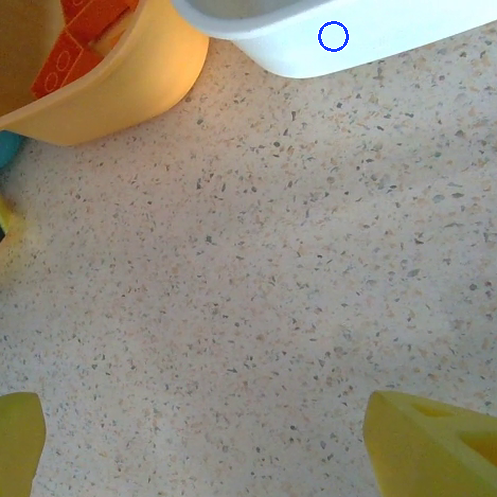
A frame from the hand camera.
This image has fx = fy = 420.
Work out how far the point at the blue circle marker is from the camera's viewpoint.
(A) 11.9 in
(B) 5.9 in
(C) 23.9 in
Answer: B
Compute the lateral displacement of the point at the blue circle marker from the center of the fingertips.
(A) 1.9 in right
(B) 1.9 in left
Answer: A
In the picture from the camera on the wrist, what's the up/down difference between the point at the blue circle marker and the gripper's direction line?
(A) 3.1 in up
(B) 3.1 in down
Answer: A
